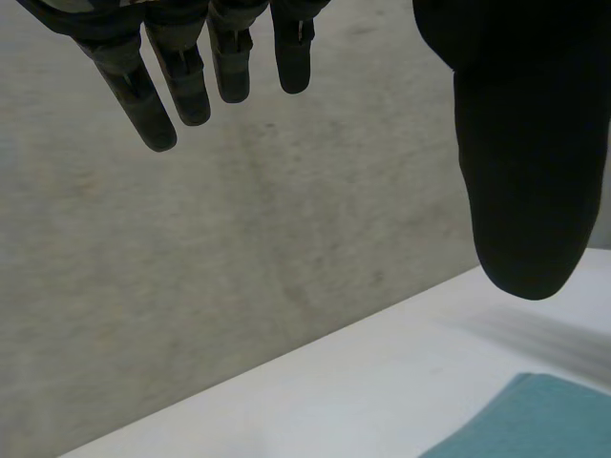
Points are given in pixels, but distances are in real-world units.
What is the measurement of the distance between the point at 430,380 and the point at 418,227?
1.239 ft

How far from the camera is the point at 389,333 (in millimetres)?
693

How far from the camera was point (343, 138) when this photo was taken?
748 mm

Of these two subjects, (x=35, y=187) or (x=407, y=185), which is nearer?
(x=35, y=187)

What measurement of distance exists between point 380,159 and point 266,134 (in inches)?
9.68

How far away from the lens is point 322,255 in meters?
0.748

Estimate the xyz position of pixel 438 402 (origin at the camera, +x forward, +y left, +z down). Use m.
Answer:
(0.479, -0.170, 0.219)

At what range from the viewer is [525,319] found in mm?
611

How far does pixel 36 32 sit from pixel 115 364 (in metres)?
0.534

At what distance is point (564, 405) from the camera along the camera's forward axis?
1.353ft

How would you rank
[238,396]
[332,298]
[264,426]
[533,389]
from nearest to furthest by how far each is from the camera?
1. [533,389]
2. [264,426]
3. [238,396]
4. [332,298]

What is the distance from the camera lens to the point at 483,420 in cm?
42.6

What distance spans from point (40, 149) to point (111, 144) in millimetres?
99

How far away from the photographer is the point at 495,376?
0.495m

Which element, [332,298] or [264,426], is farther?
[332,298]

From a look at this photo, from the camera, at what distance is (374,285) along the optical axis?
31.27 inches

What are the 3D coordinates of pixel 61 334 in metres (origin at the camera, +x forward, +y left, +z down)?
(0.594, 0.391, 0.164)

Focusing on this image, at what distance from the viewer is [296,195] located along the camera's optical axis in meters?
0.720

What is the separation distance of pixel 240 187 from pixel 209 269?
6.21 inches

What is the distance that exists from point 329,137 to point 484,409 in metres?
0.523

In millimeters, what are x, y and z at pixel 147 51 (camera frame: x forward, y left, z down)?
(607, 260, -296)

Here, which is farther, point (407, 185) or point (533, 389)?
point (407, 185)

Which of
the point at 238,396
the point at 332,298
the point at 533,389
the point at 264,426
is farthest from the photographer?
the point at 332,298
